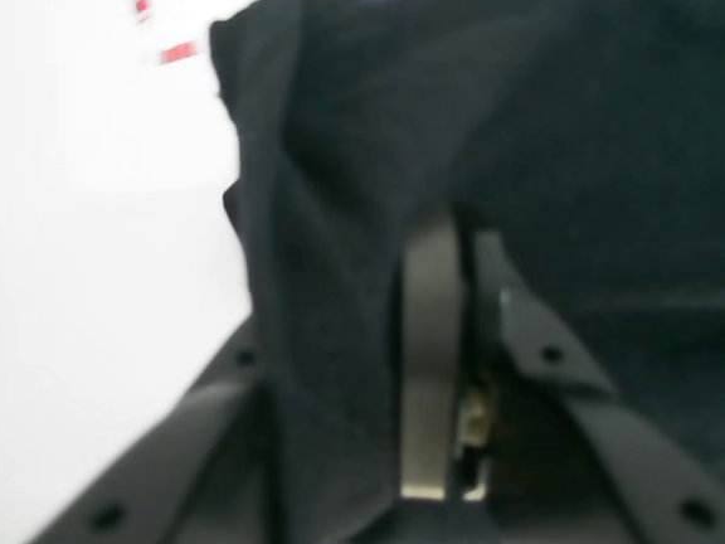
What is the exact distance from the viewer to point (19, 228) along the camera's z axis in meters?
0.383

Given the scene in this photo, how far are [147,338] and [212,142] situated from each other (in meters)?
0.100

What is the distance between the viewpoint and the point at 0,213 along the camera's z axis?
38.9 centimetres

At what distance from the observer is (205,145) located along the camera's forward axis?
1.107ft

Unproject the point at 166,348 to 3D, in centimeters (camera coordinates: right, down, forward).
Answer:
(-9.3, 3.7, 33.7)

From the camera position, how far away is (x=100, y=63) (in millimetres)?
369

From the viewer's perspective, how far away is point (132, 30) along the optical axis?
362 mm

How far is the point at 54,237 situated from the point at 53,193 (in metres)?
0.024

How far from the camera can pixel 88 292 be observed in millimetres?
359

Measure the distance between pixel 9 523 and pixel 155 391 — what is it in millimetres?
114

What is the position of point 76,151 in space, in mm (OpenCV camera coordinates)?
(-149, -63, 371)

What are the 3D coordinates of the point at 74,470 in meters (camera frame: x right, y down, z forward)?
(-0.144, 0.100, 0.352)

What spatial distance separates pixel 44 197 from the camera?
14.86 inches

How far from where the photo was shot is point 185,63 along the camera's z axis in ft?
1.135

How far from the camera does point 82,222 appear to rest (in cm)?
36.5
